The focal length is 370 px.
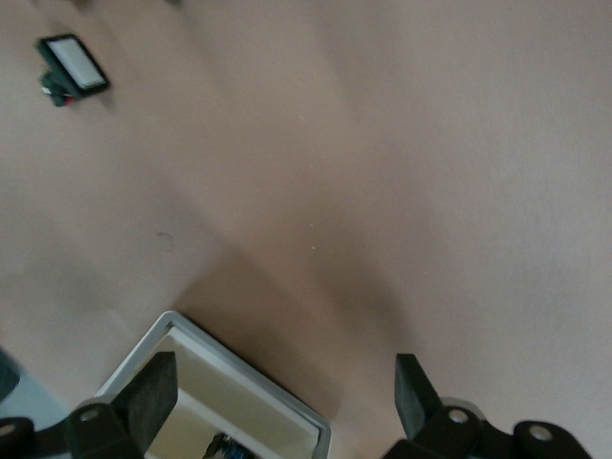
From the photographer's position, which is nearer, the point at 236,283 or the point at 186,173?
the point at 186,173

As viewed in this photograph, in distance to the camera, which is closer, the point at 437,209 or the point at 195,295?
the point at 437,209

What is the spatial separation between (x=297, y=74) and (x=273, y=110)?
37mm

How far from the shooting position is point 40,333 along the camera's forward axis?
606 millimetres

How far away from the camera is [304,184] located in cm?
33.4

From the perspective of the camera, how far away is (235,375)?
47.9 cm

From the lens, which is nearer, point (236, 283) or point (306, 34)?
point (306, 34)

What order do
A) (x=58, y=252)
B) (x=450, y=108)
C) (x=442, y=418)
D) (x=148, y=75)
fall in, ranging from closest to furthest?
(x=442, y=418), (x=450, y=108), (x=148, y=75), (x=58, y=252)

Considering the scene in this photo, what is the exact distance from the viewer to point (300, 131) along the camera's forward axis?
0.31 metres

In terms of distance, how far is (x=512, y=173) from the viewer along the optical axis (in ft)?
0.92

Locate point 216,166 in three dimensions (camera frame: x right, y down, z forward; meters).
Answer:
(-0.087, -0.063, 0.350)

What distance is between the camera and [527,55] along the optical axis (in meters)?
0.24

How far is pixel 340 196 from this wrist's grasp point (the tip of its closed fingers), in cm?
19.6

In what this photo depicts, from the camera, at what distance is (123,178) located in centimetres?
38.8

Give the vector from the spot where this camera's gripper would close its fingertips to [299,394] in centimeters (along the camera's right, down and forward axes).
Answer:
(-0.2, 15.7, 33.9)

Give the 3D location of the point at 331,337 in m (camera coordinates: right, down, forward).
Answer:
(0.026, 0.119, 0.428)

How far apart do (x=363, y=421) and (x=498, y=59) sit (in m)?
0.45

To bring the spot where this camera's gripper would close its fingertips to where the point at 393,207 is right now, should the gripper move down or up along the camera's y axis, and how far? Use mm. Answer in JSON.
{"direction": "up", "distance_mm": 85}

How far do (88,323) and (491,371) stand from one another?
1.805ft

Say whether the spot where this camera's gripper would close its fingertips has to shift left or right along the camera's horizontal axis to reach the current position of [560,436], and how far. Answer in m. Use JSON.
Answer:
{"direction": "right", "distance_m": 0.075}

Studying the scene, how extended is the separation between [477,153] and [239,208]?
21.9 centimetres

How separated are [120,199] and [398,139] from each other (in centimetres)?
30.2

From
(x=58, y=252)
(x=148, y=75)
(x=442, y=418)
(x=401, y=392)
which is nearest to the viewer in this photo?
(x=442, y=418)

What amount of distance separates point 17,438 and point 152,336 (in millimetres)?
364

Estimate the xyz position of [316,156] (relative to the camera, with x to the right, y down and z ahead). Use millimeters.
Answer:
(7, -66, 317)

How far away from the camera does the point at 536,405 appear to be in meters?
0.40

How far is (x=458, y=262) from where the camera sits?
1.093ft
